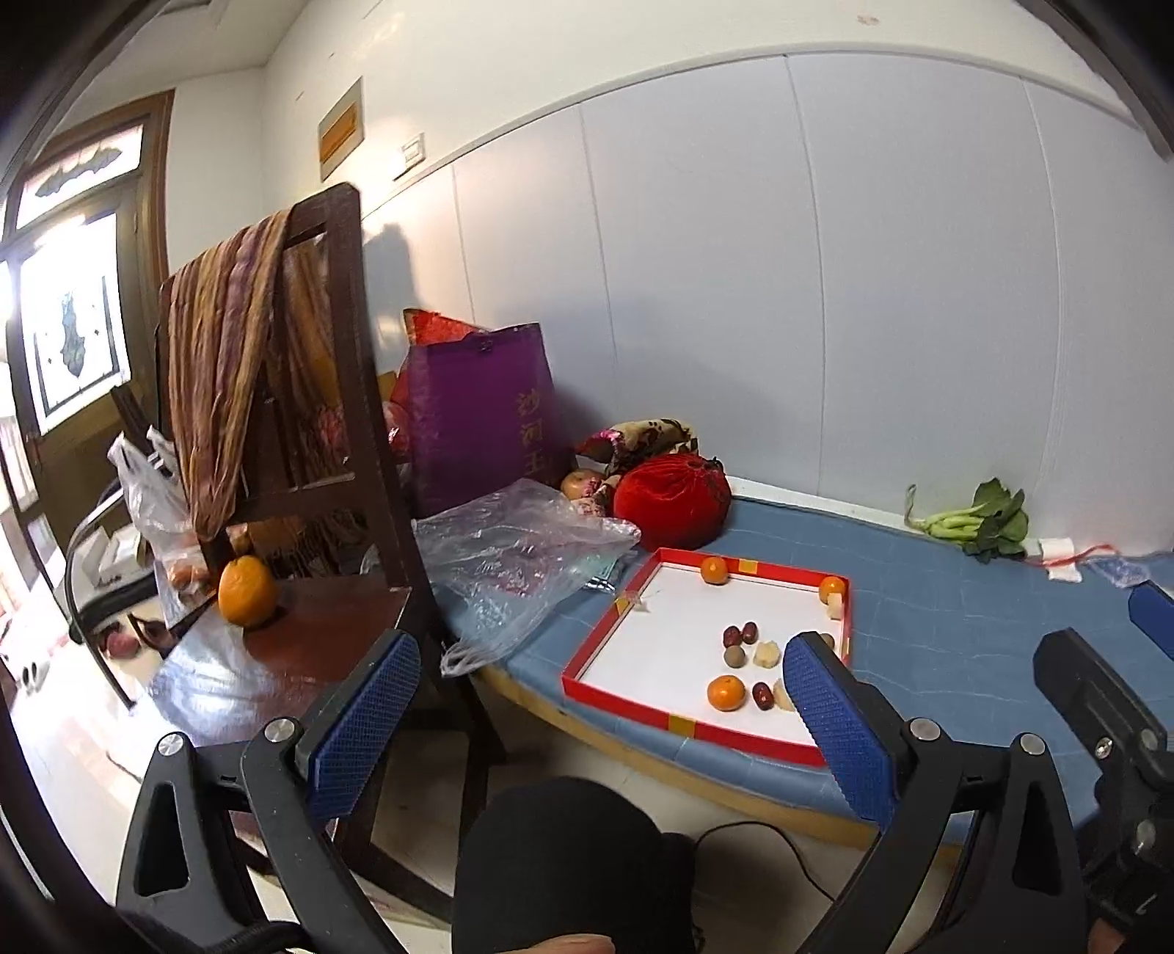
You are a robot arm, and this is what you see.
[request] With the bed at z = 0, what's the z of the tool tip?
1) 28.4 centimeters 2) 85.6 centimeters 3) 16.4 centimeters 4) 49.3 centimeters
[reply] 1
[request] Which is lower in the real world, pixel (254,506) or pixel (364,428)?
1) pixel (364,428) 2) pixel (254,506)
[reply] 2
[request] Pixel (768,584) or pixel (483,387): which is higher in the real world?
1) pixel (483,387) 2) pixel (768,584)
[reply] 1
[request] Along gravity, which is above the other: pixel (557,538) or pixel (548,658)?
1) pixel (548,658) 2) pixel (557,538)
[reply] 2
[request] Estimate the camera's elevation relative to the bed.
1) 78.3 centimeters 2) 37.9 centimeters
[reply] 2
